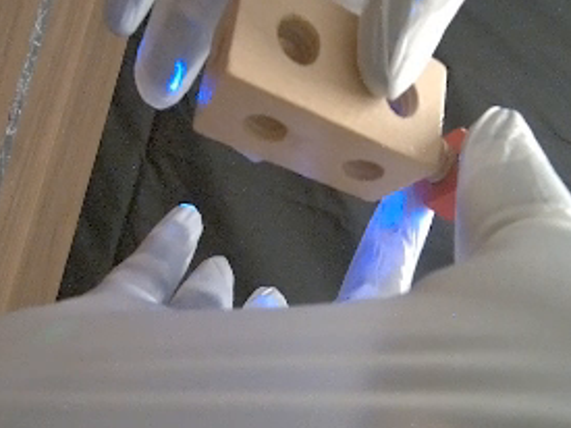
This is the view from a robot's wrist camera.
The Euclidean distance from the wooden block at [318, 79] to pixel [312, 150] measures 0.02 metres.
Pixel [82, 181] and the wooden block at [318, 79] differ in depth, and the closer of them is the wooden block at [318, 79].
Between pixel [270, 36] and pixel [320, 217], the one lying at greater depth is pixel [320, 217].
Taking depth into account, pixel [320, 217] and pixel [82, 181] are 0.30 metres apart.
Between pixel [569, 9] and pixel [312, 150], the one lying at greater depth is pixel [569, 9].
